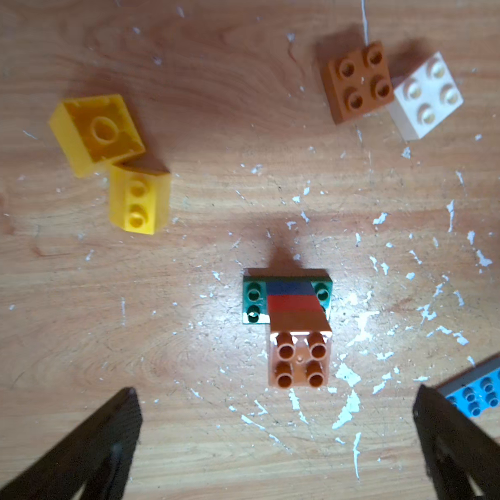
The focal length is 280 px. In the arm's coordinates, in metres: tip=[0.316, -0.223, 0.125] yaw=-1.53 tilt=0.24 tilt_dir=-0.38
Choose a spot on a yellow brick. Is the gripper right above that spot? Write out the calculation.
Yellow brick: pixel (93, 126)
Going straight down, the gripper lands at: (260, 293)
Error right in the picture ≈ -0.088 m
Error up in the picture ≈ 0.093 m
Picture right, in the arm's axes = (cos(yaw), sin(yaw)) = (cos(-1.53), sin(-1.53)) = (0.041, -0.999)
Picture up, in the arm's axes = (-sin(yaw), cos(yaw)) = (0.999, 0.041)
Move = error right * picture right + error up * picture up = -0.088 * (0.041, -0.999) + 0.093 * (0.999, 0.041) = (0.089, 0.092) m
New position = tip + move = (0.316, -0.223) + (0.089, 0.092) = (0.405, -0.131) m
Distance to move = sqrt(0.089^2 + 0.092^2) = 0.128 m
Lined up (within 0.02 m)? 0.128 >= 0.02, so no
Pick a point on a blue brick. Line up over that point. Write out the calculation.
Blue brick: pixel (484, 386)
Going straight down, the gripper lands at: (260, 293)
Error right in the picture ≈ 0.181 m
Error up in the picture ≈ -0.092 m
Picture right, in the arm's axes = (cos(yaw), sin(yaw)) = (cos(-1.53), sin(-1.53)) = (0.041, -0.999)
Picture up, in the arm's axes = (-sin(yaw), cos(yaw)) = (0.999, 0.041)
Move = error right * picture right + error up * picture up = 0.181 * (0.041, -0.999) + (-0.092) * (0.999, 0.041) = (-0.084, -0.185) m
New position = tip + move = (0.316, -0.223) + (-0.084, -0.185) = (0.232, -0.408) m
Distance to move = sqrt((-0.084)^2 + (-0.185)^2) = 0.203 m
Lined up already (within 0.02 m)? 0.203 >= 0.02, so no
